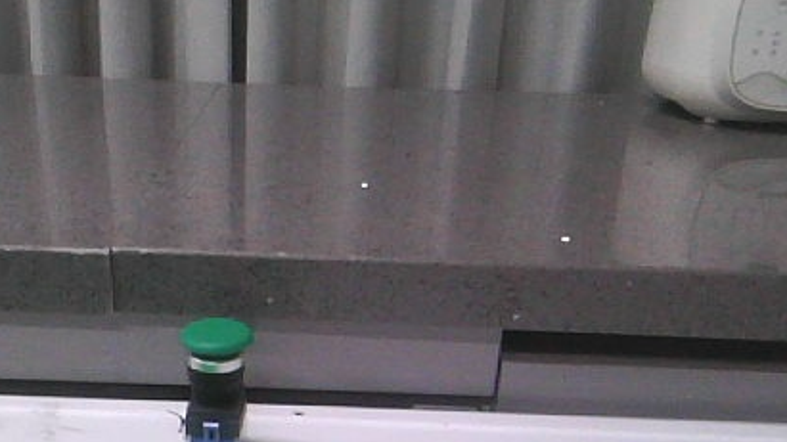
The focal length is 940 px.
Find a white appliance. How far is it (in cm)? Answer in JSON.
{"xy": [764, 27], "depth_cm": 82.7}
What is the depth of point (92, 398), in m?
0.58
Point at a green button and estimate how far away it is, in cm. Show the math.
Position in the image: (217, 339)
Edge pixels: (180, 338), (253, 338)
Span in the image = 253 - 180 = 73 px
True span ≈ 3.6 cm
Depth = focal length * true span / span in the image = 940 * 3.6 / 73 = 46.4 cm
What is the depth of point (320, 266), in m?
0.52
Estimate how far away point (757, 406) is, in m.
0.56
